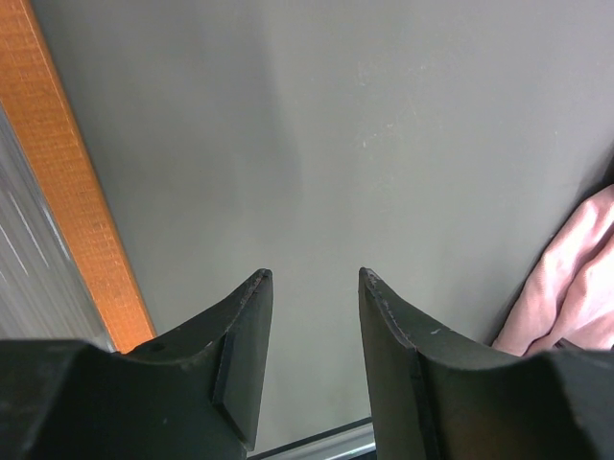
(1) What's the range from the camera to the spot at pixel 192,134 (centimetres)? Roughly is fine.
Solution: 18 cm
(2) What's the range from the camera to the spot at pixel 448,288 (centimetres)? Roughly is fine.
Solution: 28 cm
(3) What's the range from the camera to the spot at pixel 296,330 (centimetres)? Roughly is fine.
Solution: 25 cm
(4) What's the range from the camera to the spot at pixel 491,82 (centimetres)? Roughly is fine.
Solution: 21 cm
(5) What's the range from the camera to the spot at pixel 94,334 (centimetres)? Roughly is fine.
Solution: 20 cm
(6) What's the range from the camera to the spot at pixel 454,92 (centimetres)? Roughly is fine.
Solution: 21 cm
